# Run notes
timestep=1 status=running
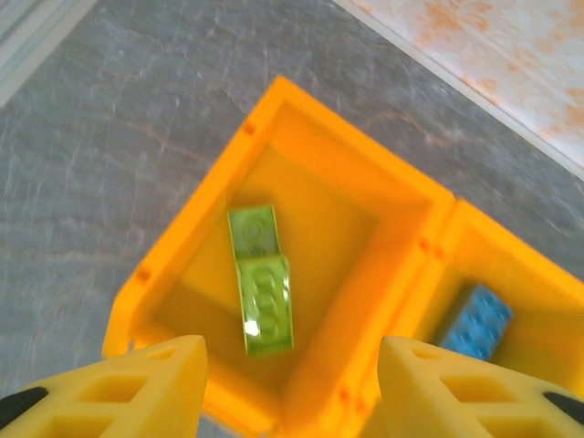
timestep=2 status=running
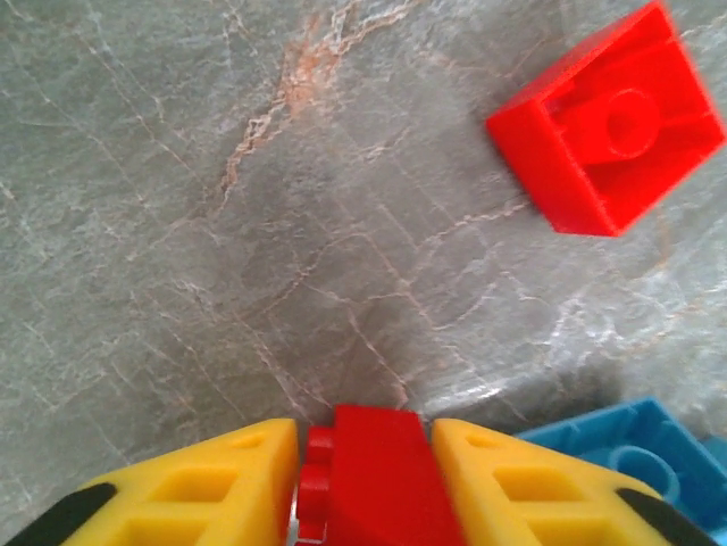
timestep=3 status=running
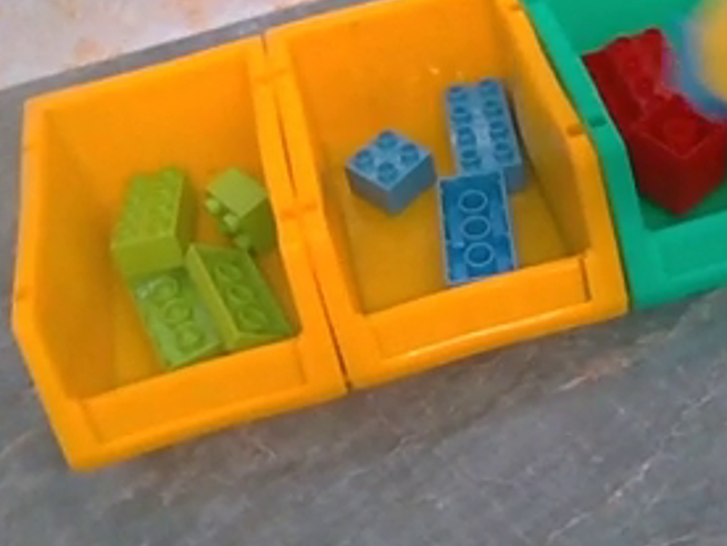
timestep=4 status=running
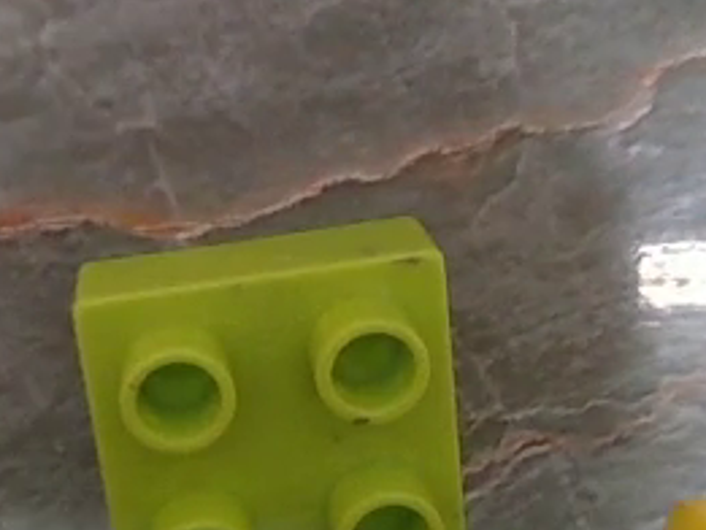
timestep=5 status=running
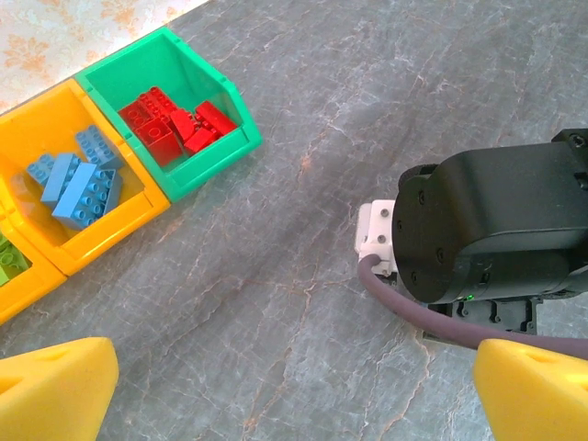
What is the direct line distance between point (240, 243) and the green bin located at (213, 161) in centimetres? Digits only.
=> 9.2
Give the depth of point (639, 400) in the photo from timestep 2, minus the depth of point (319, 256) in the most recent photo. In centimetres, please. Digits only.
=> -25.7
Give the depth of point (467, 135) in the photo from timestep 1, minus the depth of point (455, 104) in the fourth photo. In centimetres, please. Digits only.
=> 20.1
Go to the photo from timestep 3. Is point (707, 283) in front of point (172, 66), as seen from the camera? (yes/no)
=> yes
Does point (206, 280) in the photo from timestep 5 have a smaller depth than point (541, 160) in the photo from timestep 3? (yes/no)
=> yes
